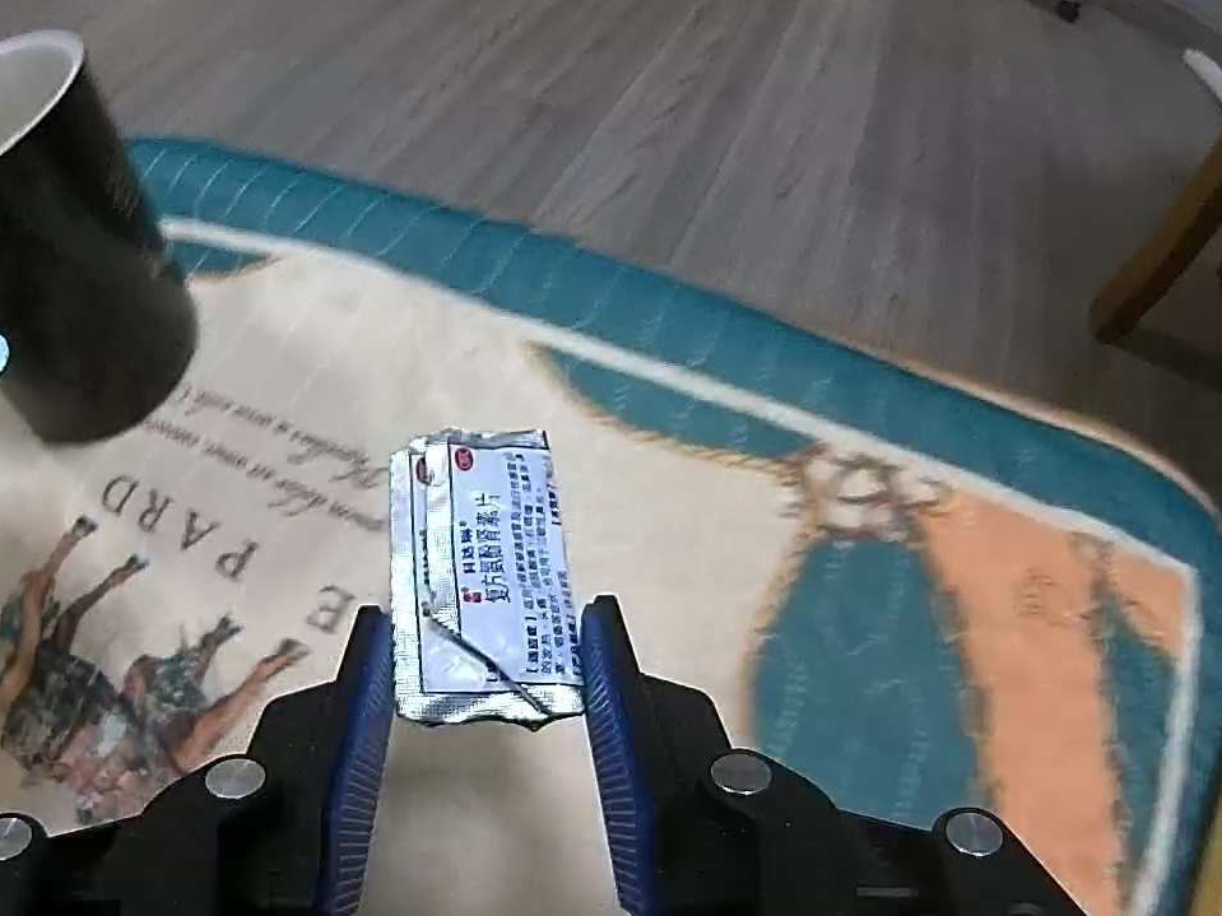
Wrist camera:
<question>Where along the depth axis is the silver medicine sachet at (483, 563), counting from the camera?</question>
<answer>5.2 in</answer>
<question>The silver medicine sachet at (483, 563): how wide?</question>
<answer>1.2 in</answer>
